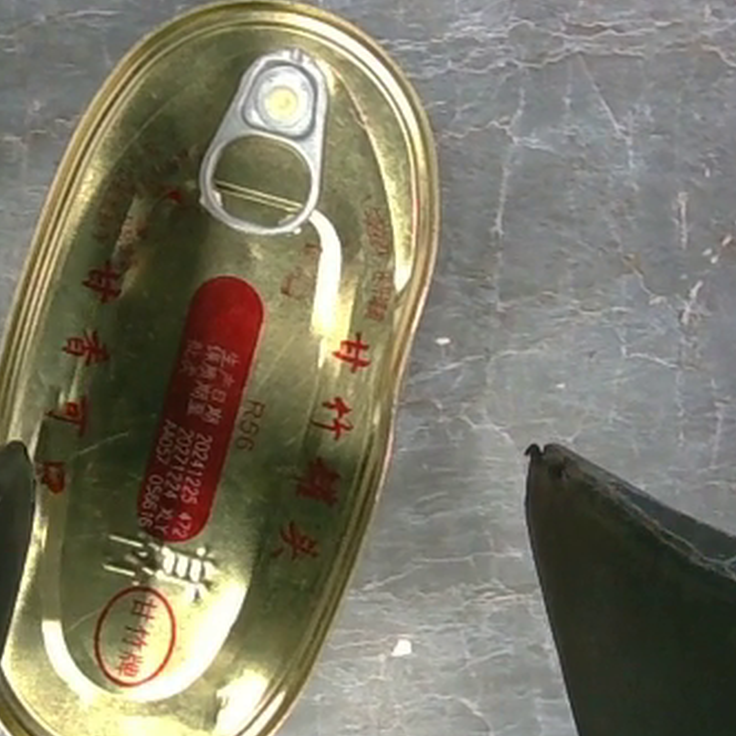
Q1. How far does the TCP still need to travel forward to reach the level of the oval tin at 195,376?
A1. about 0.019 m

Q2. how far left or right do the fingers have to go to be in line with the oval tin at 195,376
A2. left by 0.015 m

